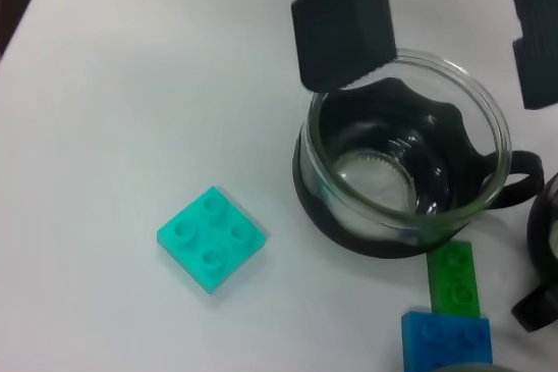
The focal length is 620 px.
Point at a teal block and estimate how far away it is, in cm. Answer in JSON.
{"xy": [210, 237], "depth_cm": 23.8}
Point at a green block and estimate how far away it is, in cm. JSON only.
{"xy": [450, 263], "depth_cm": 24.5}
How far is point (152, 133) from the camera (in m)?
0.27
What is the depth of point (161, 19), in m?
0.29
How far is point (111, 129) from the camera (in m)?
0.27
